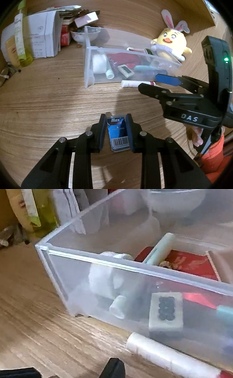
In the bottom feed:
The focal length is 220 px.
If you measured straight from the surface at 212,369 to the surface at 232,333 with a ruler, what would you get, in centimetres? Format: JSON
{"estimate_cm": 3.1}
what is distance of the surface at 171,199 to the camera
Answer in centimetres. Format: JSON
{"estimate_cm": 24.5}
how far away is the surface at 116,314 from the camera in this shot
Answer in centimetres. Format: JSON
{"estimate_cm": 16.7}
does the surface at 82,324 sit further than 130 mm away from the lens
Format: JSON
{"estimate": true}
